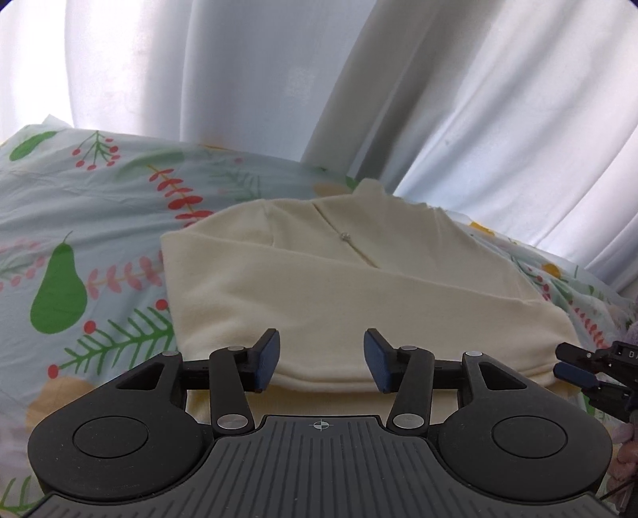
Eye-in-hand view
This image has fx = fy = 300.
Work out how far pixel 158,195 is from the camera's viewpoint.
[1] 0.159 meters
[2] 0.063 meters
[3] 0.253 meters
[4] 0.100 meters
Answer: [3] 0.253 meters
What's the camera depth reading for pixel 133,456?
[1] 0.043 meters
[2] 0.015 meters
[3] 0.026 meters
Answer: [1] 0.043 meters
the depth at pixel 210,302?
[1] 0.475 meters
[2] 0.197 meters
[3] 0.306 meters
Answer: [2] 0.197 meters
